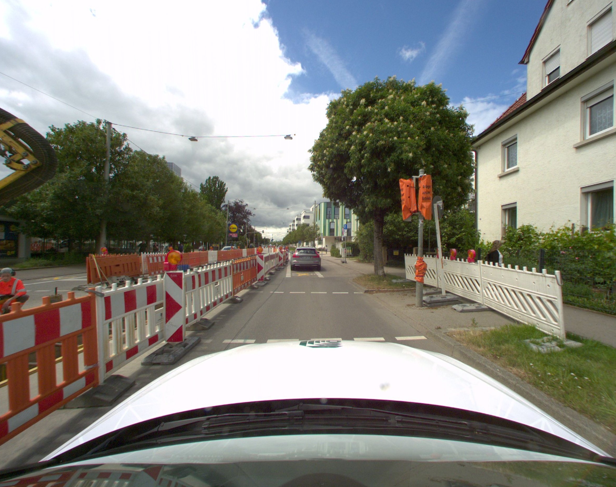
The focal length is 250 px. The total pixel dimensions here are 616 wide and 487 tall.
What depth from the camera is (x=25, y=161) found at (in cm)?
504

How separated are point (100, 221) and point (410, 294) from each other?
21133 millimetres

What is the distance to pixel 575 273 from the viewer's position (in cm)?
682

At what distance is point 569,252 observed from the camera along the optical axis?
7228 mm

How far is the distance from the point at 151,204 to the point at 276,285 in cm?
1590

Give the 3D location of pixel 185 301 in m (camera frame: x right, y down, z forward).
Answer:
(-1.81, 0.86, 3.85)

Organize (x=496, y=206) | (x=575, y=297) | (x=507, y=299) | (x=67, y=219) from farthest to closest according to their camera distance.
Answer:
1. (x=67, y=219)
2. (x=496, y=206)
3. (x=575, y=297)
4. (x=507, y=299)

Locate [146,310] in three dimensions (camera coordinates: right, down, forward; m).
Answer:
(-2.16, 0.90, 3.51)

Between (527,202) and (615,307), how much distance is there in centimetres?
672

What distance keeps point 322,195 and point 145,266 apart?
29.6 ft

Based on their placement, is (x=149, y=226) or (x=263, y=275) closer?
(x=263, y=275)

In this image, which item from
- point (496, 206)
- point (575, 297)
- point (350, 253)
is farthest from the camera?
point (350, 253)

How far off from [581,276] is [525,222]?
484 centimetres

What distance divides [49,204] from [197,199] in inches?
700

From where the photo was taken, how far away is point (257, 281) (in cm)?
1023

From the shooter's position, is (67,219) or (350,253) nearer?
(67,219)

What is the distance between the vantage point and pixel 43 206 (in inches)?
632

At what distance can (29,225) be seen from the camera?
1723cm

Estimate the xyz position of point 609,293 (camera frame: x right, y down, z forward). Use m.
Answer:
(6.64, 1.10, 5.33)

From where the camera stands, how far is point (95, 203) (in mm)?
17168

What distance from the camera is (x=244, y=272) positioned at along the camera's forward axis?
333 inches

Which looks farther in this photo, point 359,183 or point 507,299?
point 359,183

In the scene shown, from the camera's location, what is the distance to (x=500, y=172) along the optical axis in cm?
1238
